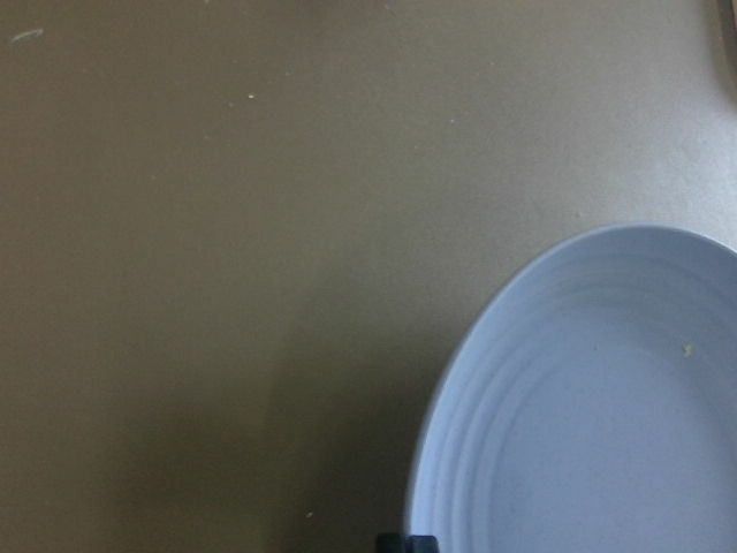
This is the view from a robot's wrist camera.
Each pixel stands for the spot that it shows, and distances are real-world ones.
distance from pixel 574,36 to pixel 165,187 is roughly 25 centimetres
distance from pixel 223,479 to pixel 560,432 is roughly 13 centimetres
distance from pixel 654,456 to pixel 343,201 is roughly 17 centimetres
